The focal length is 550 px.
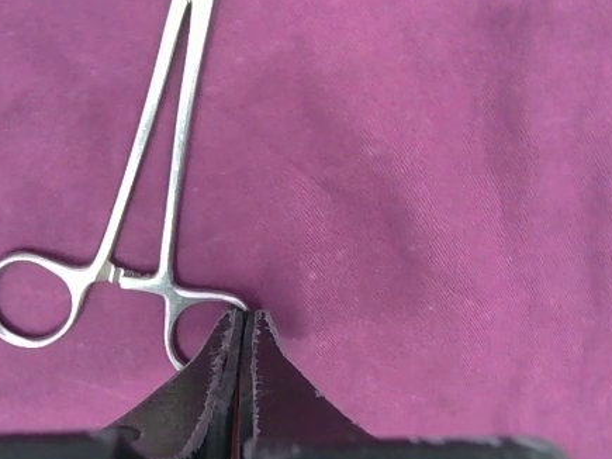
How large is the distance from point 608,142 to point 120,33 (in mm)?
120

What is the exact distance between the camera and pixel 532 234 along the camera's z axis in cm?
14.9

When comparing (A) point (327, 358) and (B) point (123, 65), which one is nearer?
(B) point (123, 65)

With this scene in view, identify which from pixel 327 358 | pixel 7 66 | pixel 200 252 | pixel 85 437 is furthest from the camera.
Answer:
pixel 327 358

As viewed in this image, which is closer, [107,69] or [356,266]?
[107,69]

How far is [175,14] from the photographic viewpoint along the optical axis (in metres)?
0.112

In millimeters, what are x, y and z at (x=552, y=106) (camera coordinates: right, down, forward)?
(59, -30, 133)

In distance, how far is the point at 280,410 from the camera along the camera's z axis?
0.267ft

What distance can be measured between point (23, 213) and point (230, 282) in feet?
0.175

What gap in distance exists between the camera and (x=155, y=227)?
0.134m

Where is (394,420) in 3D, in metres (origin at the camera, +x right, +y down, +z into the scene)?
(0.028, 0.060, 0.174)

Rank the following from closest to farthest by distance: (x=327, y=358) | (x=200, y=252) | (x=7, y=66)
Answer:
(x=7, y=66) < (x=200, y=252) < (x=327, y=358)

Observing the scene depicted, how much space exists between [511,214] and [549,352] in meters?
0.052

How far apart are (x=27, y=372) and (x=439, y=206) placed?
121 millimetres

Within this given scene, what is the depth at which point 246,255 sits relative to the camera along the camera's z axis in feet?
0.462

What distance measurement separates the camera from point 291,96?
0.124m

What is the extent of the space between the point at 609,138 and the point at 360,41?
69 millimetres

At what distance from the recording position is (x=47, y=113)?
0.388ft

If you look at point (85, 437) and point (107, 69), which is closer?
point (85, 437)

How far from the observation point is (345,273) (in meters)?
0.147

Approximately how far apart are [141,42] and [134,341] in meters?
0.079

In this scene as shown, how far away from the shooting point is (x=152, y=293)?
14.2 centimetres

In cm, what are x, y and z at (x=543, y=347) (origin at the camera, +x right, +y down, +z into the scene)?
(7.1, 3.5, 16.8)
